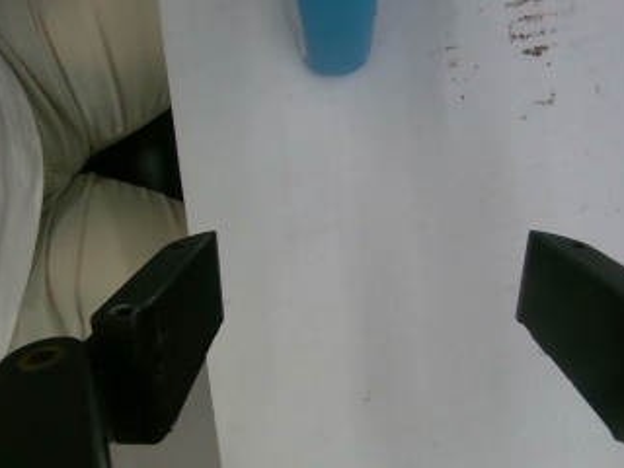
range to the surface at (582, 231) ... 10 inches
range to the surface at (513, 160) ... 10 inches
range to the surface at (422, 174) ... 11 inches
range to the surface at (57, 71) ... 16 inches
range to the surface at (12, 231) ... 14 inches
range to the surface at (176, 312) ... 3 inches
